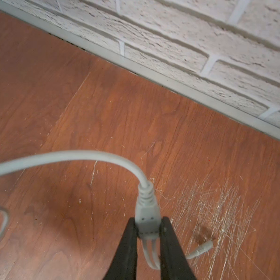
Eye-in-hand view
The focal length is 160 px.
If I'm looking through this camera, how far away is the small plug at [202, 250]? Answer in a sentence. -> The camera sees the small plug at [202, 250] at a depth of 23.1 centimeters.
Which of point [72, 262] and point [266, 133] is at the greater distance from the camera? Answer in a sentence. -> Between point [266, 133] and point [72, 262], the one that lies farther from the camera is point [266, 133].
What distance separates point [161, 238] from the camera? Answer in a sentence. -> The camera is separated from point [161, 238] by 8.1 centimeters.
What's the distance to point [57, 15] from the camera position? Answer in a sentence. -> Point [57, 15] sits 33.5 centimeters from the camera.
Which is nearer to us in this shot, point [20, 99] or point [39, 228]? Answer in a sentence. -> The nearer to the camera, of point [20, 99] and point [39, 228], is point [39, 228].
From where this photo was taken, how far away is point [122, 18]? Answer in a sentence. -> Point [122, 18] lies at roughly 26.8 centimeters from the camera.
